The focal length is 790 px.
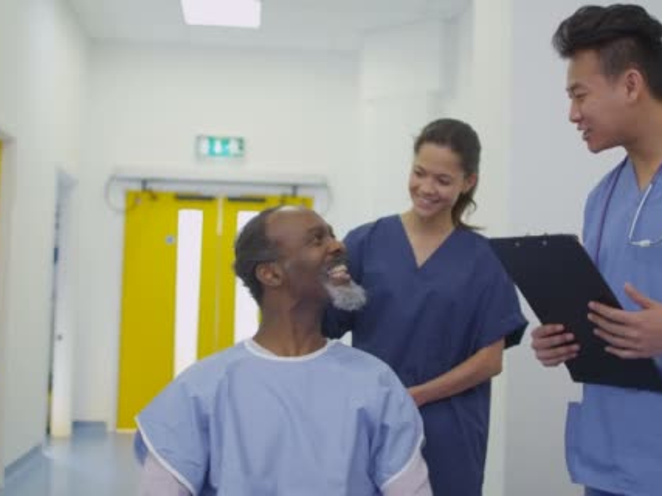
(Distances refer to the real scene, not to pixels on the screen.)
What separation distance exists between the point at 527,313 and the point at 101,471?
319 cm

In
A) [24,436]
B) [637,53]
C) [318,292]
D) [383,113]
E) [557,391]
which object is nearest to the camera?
[637,53]

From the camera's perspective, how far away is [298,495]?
4.01ft

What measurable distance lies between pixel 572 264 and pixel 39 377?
441 cm

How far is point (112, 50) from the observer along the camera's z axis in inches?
244

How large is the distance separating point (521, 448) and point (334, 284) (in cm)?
112

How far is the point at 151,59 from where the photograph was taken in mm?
6219

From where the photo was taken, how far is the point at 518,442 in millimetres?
2227

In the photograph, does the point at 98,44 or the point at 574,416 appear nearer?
the point at 574,416

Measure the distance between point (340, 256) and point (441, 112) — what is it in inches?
172

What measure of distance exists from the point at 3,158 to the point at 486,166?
2712mm

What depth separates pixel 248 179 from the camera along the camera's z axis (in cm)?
619

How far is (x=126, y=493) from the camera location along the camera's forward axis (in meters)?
4.05

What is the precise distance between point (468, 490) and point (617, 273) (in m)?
0.55

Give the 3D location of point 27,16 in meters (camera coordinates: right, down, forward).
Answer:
(-1.67, -1.27, 4.41)

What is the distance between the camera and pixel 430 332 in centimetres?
155

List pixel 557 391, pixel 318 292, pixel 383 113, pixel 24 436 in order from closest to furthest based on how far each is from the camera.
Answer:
pixel 318 292, pixel 557 391, pixel 24 436, pixel 383 113

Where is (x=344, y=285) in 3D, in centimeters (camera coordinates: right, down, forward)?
(2, 7, 140)

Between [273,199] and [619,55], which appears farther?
[273,199]

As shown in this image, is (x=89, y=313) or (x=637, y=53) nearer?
(x=637, y=53)

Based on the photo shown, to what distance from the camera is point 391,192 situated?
18.3ft

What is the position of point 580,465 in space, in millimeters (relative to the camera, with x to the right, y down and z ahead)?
(395, 345, 1247)

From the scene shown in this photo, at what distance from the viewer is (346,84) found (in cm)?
632
